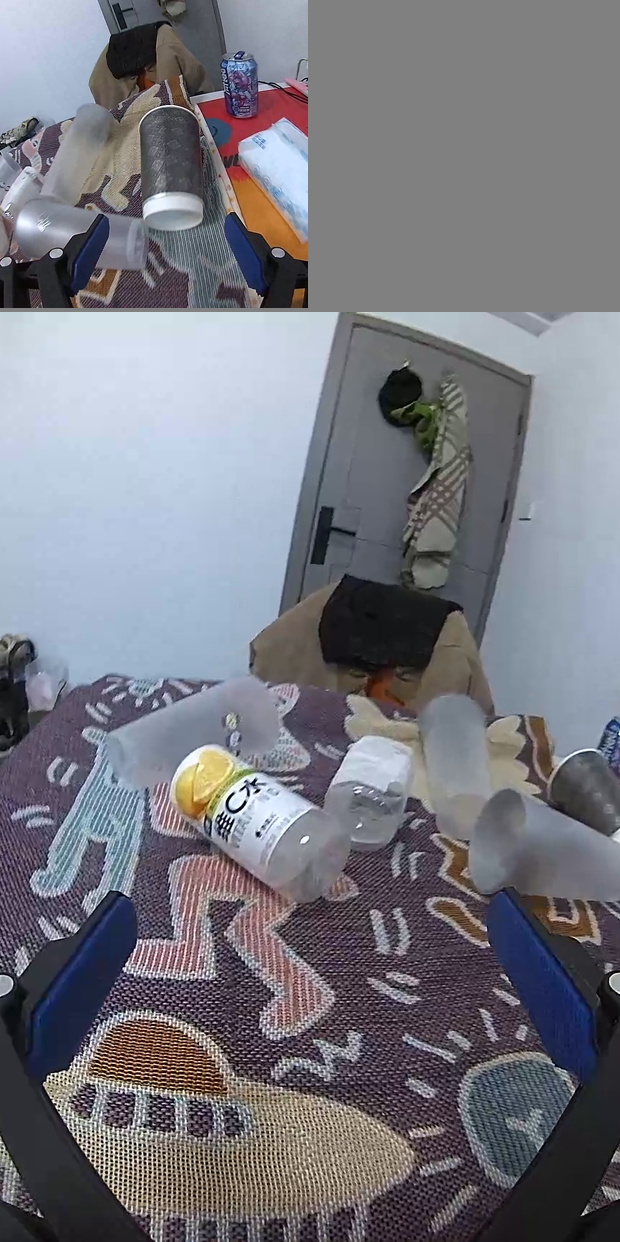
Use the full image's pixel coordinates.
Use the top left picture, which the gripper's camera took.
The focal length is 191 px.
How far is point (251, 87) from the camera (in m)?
0.275
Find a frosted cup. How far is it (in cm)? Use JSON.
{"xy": [66, 231], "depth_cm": 16.8}
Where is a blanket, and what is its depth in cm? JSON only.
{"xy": [165, 293], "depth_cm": 16.1}
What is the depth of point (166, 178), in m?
0.183
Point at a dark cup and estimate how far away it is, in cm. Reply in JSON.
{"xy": [170, 165], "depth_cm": 19.1}
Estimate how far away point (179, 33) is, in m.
1.277
